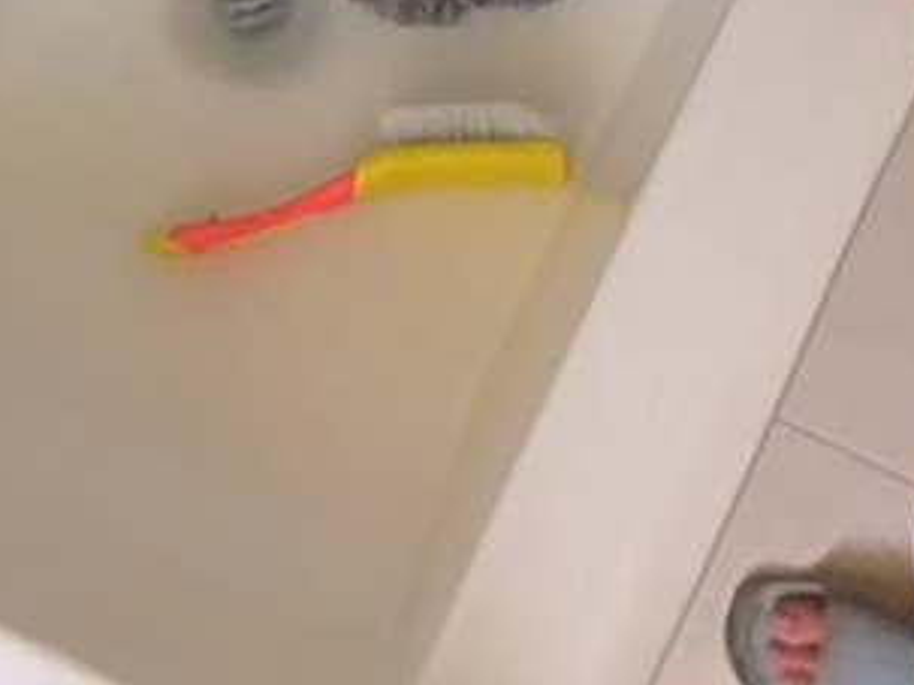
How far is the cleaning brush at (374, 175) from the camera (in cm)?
69.4
